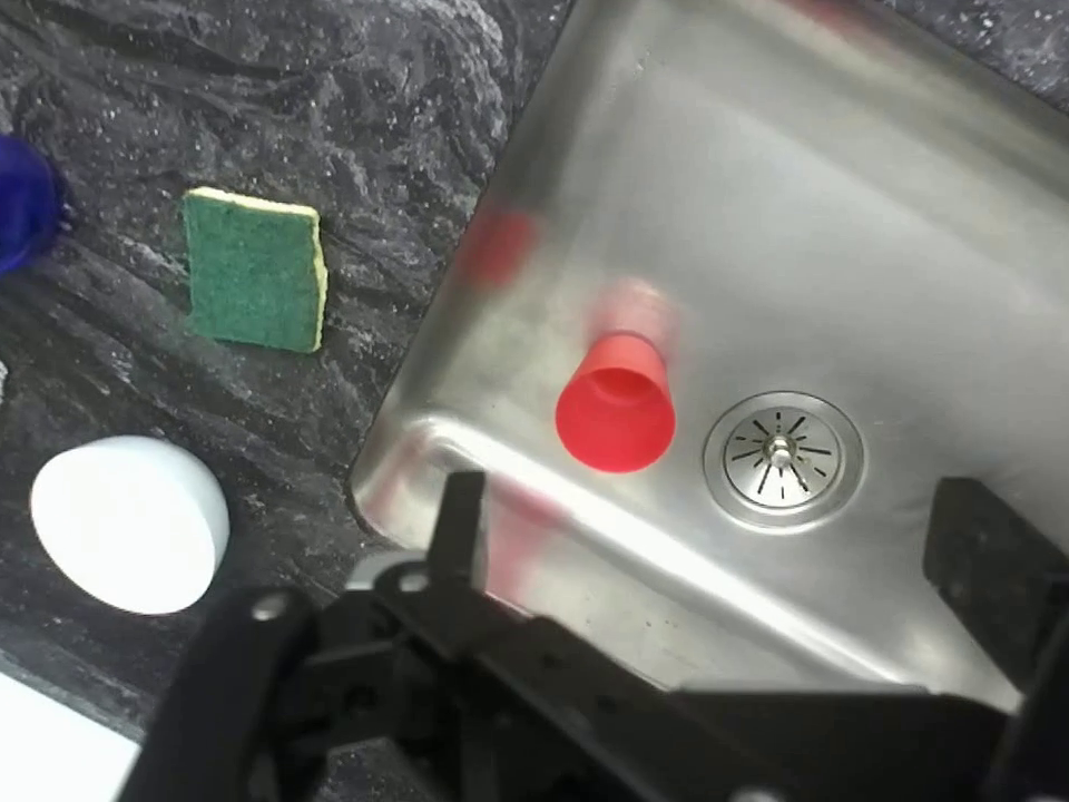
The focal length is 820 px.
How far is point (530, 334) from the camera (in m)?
0.59
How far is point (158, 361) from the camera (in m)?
0.49
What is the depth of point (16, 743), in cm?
45.8
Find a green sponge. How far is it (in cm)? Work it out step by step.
Location: (253, 272)
Opposite edges: (243, 343), (259, 199)
Size in the image = sqrt((259 - 243)**2 + (343 - 199)**2) = 145 px
Real size ~ 8.0 cm
Distance = focal length * real size / size in the image = 820 * 8.0 / 145 = 45.2 cm
